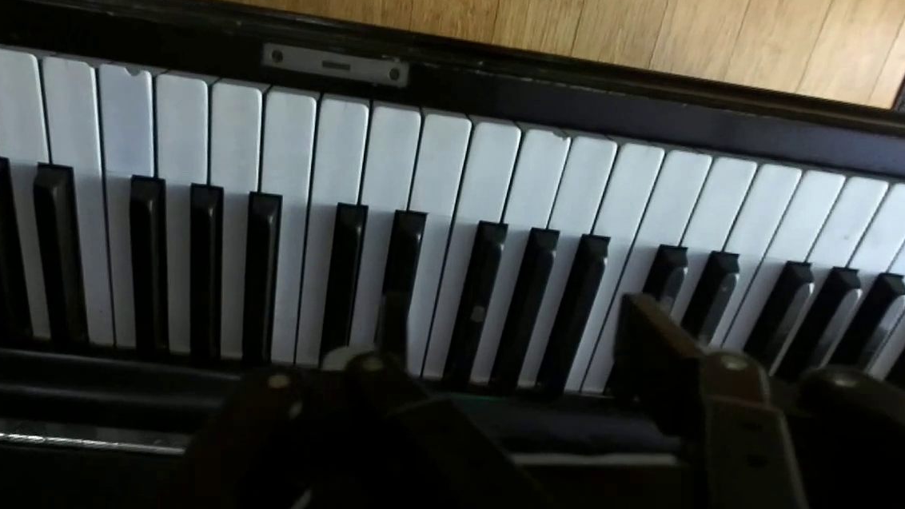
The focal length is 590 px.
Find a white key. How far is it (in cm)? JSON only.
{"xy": [70, 98], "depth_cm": 25.6}
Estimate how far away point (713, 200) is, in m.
0.290
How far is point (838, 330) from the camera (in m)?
0.316
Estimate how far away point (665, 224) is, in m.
0.294
